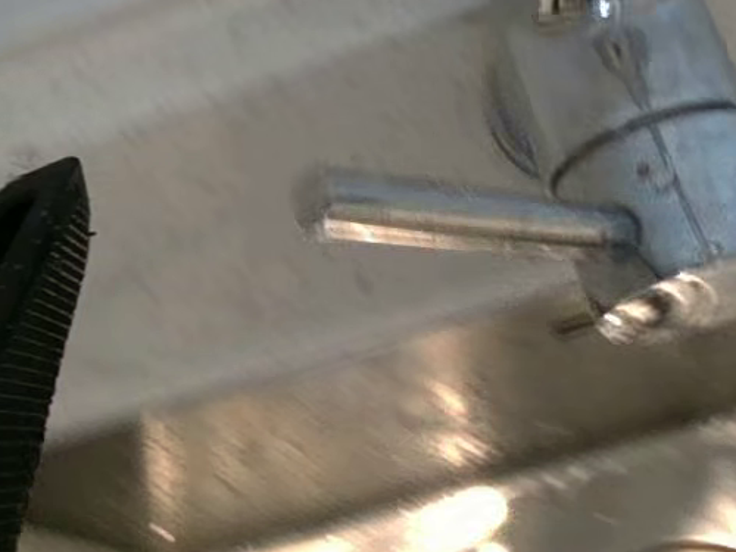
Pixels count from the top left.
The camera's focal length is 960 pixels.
Q: What is the range offset of the thin lever at x=460, y=215 behind pixel x=30, y=361 in cm?
A: 5.9 cm
Q: Quick one: depth of pixel x=165, y=295 in cm?
A: 28.1 cm
Q: What is the depth value of pixel x=174, y=455 in cm?
A: 31.2 cm
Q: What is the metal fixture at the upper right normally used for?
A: Turning water on and off
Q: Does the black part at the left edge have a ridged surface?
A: Yes, it has many fine ridges along its side.
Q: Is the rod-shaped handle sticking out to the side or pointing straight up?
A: The handle is sticking out to the side.
